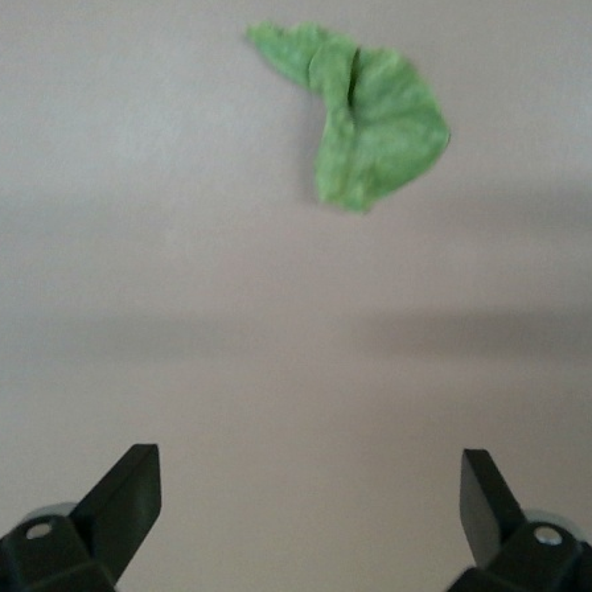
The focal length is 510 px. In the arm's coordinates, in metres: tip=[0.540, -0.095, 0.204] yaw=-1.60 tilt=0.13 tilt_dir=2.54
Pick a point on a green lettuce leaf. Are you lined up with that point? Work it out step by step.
Green lettuce leaf: pixel (385, 135)
Spot straight below the gripper: (350, 307)
Offset right in the picture: about 0.025 m
Offset up in the picture: about 0.119 m
Picture right, in the arm's axes = (cos(yaw), sin(yaw)) = (cos(-1.60), sin(-1.60)) = (-0.029, -1.000)
Picture up, in the arm's axes = (-sin(yaw), cos(yaw)) = (1.000, -0.029)
Move = offset right * picture right + offset up * picture up = 0.025 * (-0.029, -1.000) + 0.119 * (1.000, -0.029) = (0.118, -0.028) m
Goal = tip + move = (0.540, -0.095) + (0.118, -0.028) = (0.658, -0.123) m
Distance to move = sqrt(0.118^2 + (-0.028)^2) = 0.121 m
Lined up (within 0.02 m)? 0.121 >= 0.02, so no
